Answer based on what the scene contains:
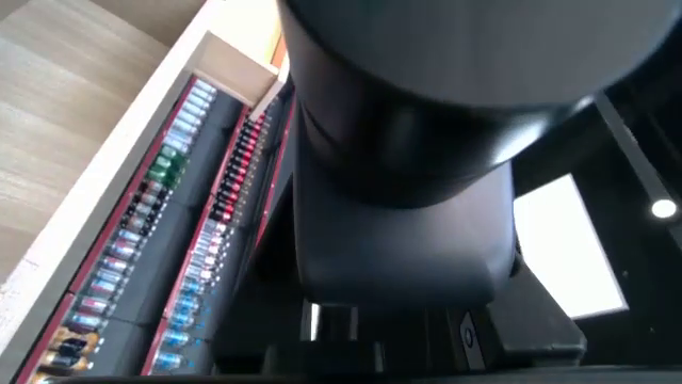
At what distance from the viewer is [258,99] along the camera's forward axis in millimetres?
793

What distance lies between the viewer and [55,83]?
51.4 centimetres

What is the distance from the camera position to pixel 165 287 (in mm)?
1783

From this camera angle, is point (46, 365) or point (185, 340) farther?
point (185, 340)

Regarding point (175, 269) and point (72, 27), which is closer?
point (72, 27)

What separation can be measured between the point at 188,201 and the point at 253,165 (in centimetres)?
53.1

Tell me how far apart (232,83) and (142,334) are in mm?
1455

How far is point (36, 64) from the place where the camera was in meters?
0.51

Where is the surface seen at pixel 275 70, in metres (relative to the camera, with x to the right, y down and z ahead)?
(-0.139, -0.251, 0.742)

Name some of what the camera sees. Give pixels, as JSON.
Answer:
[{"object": "container", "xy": [405, 192]}]

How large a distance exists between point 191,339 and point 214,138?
49.42 inches

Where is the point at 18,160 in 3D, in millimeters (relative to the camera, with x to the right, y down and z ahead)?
(-406, -34, 432)

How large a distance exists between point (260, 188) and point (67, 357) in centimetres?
133.2

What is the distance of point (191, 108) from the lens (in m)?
2.30

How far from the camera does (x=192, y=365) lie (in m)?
1.70

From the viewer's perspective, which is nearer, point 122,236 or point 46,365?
point 46,365

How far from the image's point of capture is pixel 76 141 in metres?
0.49

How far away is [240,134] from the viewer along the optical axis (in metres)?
2.45
